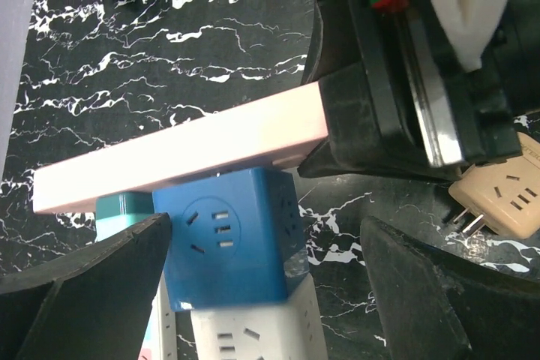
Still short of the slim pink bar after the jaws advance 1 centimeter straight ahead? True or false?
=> True
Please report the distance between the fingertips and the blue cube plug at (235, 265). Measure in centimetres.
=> 2.3 centimeters
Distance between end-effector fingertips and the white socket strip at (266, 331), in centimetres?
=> 5.0 centimeters
